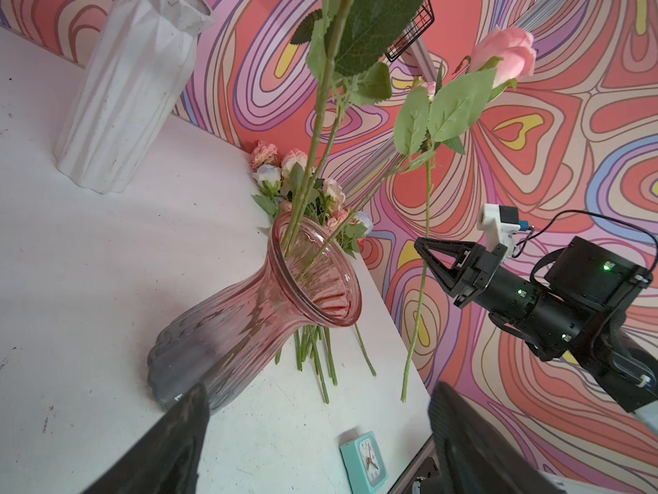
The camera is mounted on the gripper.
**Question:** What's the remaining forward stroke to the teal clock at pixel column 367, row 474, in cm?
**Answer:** About 14.8 centimeters along the axis.

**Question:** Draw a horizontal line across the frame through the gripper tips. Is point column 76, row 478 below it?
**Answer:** Yes.

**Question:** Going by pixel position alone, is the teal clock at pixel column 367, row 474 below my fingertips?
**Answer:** Yes.

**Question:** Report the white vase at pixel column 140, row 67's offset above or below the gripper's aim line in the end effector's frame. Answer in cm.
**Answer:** Move 10.9 centimeters up.

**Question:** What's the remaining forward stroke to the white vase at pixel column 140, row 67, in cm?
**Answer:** About 24.9 centimeters along the axis.

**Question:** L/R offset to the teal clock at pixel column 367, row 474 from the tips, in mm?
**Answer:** Around 70 millimeters to the right.

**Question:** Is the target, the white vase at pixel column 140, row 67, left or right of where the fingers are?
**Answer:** Easy: left.

